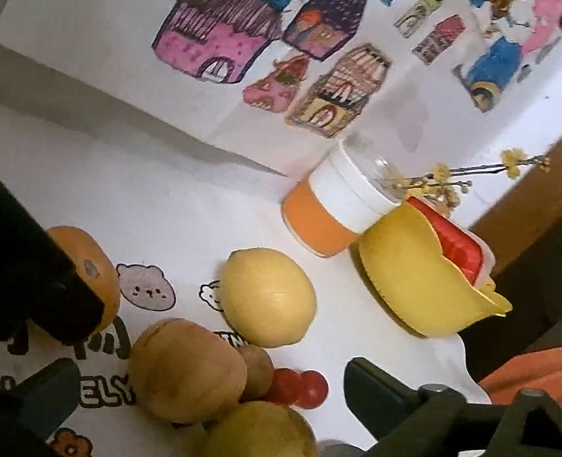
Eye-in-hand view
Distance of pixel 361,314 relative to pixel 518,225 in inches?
About 11.9 inches
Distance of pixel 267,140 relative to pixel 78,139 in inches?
About 6.5 inches
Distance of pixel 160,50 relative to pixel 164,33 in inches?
About 0.5 inches
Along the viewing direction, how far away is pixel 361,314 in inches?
About 16.9 inches
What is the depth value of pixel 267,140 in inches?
About 15.3 inches
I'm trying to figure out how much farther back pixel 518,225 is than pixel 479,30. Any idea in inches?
About 6.3 inches
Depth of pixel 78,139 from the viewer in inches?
About 11.3 inches
